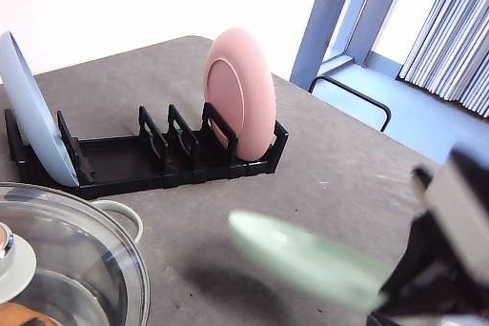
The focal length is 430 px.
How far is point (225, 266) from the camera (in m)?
0.573
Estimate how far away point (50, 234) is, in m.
0.419
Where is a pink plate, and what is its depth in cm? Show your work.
Location: (239, 87)
Edge pixels: (240, 29), (240, 157)
Span in the image = 157 - 29 = 128 px
Actual span ≈ 18.6 cm
Depth = focal length · actual span / span in the image = 430 · 18.6 / 128 = 62.5 cm
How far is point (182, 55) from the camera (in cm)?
101.9
